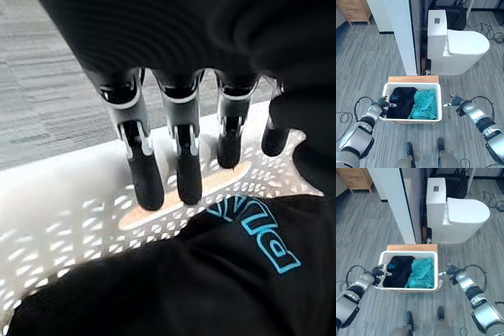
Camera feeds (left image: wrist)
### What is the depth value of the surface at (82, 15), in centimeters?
Approximately 7.3 centimeters.

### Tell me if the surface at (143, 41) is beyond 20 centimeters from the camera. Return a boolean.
False

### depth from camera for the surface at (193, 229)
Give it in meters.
Approximately 0.245 meters.

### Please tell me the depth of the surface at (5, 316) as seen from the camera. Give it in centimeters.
Approximately 19.6 centimeters.

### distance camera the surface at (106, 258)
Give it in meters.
Approximately 0.229 meters.

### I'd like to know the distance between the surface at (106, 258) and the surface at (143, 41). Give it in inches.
Approximately 7.3 inches.

